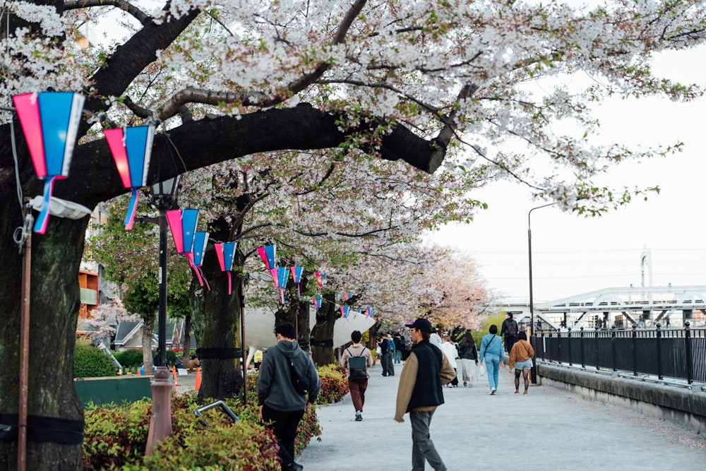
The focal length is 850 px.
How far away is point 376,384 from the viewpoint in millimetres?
32500

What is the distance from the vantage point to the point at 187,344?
51.4 m

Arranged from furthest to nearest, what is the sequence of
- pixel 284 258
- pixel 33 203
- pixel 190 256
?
1. pixel 284 258
2. pixel 190 256
3. pixel 33 203

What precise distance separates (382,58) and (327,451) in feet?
20.8

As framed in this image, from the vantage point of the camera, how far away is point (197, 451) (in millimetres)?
7367

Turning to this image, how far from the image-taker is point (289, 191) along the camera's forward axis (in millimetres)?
12750

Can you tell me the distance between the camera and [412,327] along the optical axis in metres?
9.67

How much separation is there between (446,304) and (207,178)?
64.8 m

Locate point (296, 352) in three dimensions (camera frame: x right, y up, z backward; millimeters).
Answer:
(-602, -1249, -9133)

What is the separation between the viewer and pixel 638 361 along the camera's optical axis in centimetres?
1759

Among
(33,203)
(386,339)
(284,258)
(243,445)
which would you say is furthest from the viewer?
(386,339)

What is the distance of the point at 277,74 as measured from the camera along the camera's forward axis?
632 centimetres

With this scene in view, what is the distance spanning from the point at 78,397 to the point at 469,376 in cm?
2295

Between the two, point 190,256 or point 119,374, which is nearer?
point 190,256

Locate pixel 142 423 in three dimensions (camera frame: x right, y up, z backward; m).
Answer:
(-2.09, -1.86, -8.45)

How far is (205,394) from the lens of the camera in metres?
12.5

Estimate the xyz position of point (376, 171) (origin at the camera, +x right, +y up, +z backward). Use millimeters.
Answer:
(298, 799, -10719)

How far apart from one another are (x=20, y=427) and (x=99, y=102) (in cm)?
296

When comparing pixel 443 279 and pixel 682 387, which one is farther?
pixel 443 279

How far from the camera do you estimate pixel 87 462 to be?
7387mm

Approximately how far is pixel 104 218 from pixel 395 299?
1604 inches

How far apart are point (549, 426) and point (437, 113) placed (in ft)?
29.9

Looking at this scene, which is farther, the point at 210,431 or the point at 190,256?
the point at 190,256
